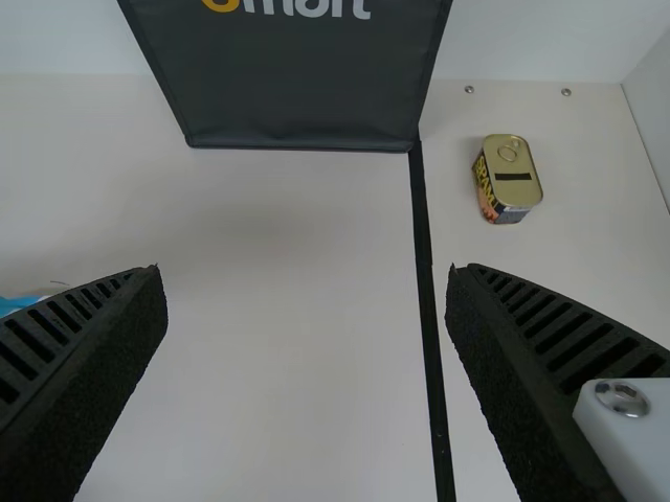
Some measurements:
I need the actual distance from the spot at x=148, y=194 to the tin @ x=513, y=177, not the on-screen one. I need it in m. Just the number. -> 0.431
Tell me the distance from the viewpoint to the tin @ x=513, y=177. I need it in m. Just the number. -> 0.464
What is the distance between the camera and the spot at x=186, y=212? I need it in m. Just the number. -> 0.488
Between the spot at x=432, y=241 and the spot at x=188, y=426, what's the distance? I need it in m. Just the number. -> 0.323
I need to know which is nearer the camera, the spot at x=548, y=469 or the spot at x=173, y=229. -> spot at x=548, y=469
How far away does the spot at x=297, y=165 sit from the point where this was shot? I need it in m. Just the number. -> 0.519
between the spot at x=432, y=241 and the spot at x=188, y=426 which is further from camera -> spot at x=432, y=241
